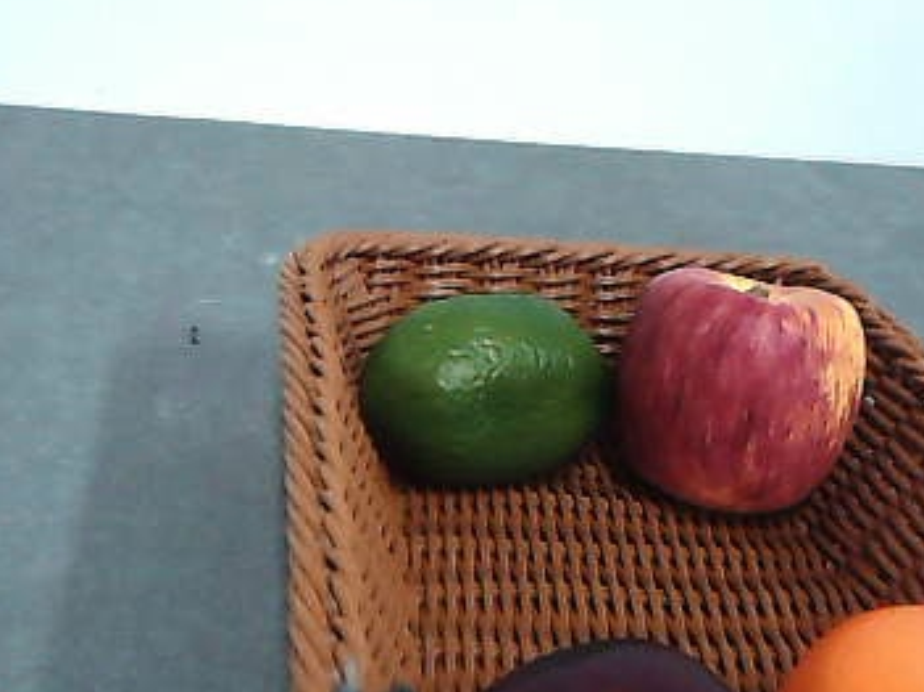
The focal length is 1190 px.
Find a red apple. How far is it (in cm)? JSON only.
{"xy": [743, 369], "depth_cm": 33.4}
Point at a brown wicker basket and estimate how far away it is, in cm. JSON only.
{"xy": [433, 588], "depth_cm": 32.8}
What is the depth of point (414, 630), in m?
0.310
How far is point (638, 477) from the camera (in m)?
0.369
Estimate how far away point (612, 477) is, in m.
0.384
